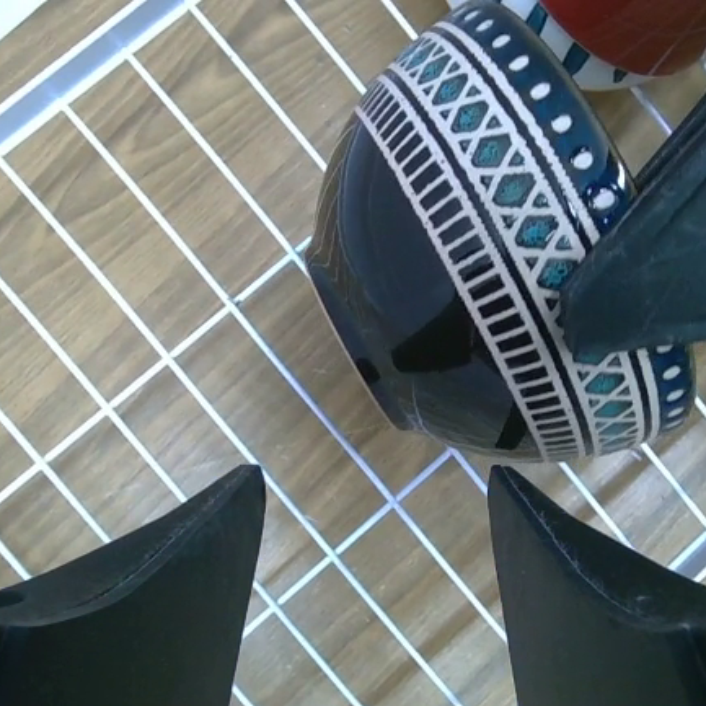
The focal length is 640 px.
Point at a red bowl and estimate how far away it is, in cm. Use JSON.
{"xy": [644, 36], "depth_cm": 18.9}
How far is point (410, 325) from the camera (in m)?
0.136
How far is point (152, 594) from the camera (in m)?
0.084
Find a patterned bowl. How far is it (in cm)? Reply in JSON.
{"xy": [473, 183], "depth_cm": 12.0}
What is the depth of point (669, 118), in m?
0.269
